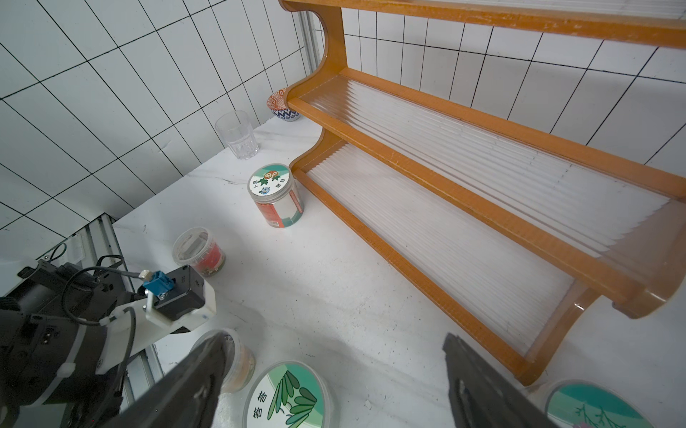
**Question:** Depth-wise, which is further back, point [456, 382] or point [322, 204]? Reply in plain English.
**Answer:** Point [322, 204] sits farther back.

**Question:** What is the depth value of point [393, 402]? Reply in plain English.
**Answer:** Its depth is about 28.6 cm.

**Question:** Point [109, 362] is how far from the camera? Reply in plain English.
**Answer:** I'd say 22.4 cm.

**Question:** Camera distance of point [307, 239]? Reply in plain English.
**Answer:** Roughly 44.9 cm.

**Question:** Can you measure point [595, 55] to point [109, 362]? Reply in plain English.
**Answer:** Just about 72.3 cm.

